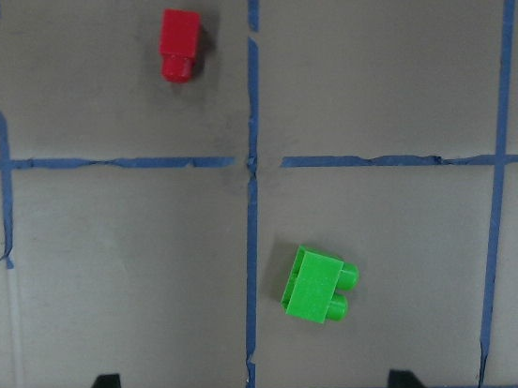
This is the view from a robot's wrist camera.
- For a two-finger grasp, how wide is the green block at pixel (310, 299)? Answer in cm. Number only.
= 5.5
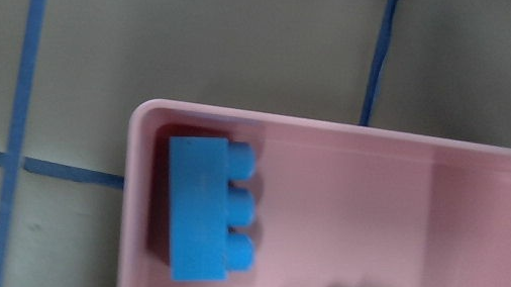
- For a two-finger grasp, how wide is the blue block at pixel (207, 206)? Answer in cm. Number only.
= 5.7
